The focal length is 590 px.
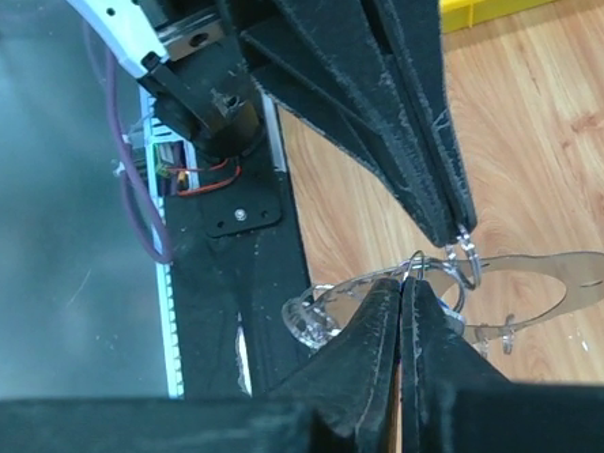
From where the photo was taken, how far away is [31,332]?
548mm

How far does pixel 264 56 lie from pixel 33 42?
1.901 feet

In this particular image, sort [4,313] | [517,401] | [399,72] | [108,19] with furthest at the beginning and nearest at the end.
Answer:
[4,313], [108,19], [399,72], [517,401]

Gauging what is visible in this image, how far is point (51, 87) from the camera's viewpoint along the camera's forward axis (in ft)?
2.096

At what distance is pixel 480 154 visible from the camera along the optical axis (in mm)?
524

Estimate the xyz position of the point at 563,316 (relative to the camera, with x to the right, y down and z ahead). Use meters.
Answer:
(0.219, 0.075, 0.460)

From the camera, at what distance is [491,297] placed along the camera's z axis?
478mm

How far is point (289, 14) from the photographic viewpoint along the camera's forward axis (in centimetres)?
12.0

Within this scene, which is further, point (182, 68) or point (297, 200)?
point (297, 200)

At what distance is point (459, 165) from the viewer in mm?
146

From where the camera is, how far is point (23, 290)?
1.850 ft

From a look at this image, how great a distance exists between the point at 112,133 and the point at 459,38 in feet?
1.164

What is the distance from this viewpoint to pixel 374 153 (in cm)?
16.4

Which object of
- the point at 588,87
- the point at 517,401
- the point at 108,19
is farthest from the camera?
the point at 588,87

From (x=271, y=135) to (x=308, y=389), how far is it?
0.499m

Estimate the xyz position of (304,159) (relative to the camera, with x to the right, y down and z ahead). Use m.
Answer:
(0.004, -0.063, 0.558)

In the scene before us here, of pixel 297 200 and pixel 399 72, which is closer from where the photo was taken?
pixel 399 72

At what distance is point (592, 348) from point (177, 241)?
37.1cm

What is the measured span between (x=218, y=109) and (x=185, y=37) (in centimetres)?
5.7

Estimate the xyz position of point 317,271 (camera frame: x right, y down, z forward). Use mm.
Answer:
(16, 39, 517)

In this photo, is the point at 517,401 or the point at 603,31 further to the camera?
the point at 603,31

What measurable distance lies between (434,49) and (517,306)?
15.23 inches

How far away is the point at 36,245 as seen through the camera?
22.75 inches
